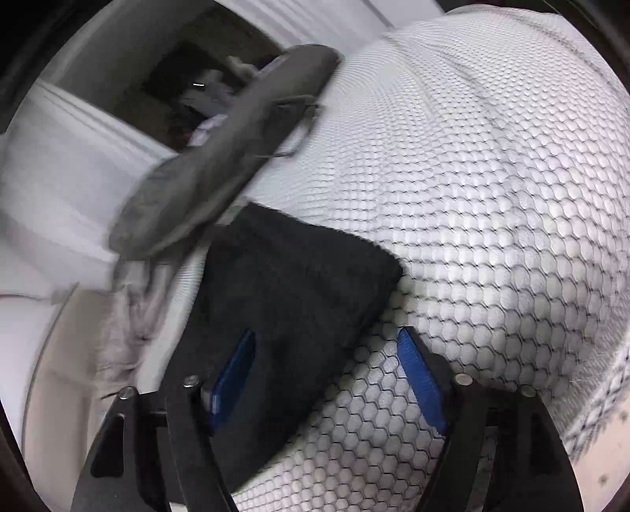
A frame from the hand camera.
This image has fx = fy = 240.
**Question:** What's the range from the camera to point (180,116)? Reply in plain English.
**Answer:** Around 2.45 m.

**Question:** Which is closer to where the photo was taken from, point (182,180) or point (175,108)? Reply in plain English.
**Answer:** Point (182,180), I think.

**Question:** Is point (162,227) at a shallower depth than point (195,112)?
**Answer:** yes

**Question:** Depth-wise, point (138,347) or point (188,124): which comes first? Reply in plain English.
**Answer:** I'd say point (138,347).

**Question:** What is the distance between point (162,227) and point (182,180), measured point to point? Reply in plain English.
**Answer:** 0.12 m

